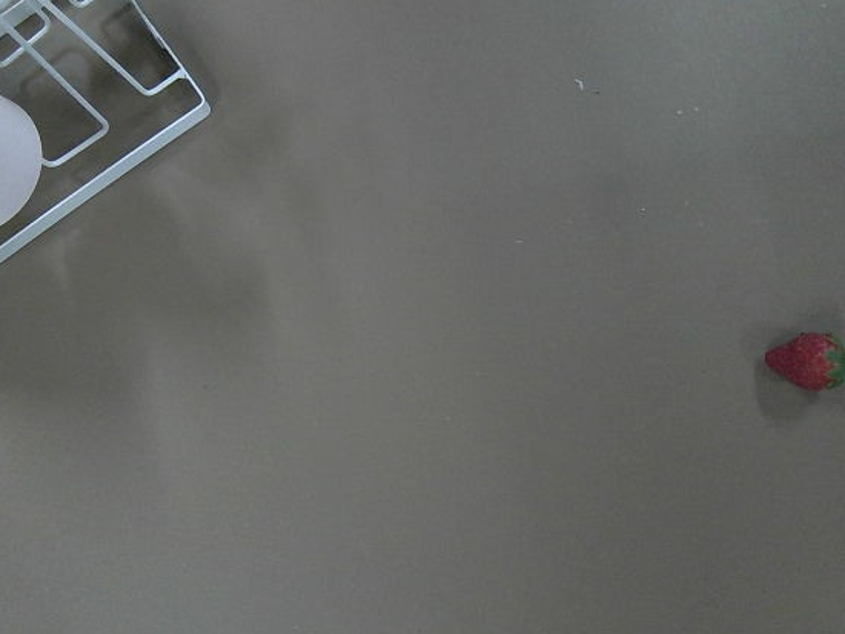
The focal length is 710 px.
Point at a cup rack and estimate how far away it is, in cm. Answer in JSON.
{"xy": [48, 111], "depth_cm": 44.8}
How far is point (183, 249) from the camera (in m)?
0.428
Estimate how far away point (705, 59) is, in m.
0.429
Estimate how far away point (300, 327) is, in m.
0.415
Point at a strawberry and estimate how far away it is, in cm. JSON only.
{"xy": [808, 361], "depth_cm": 36.9}
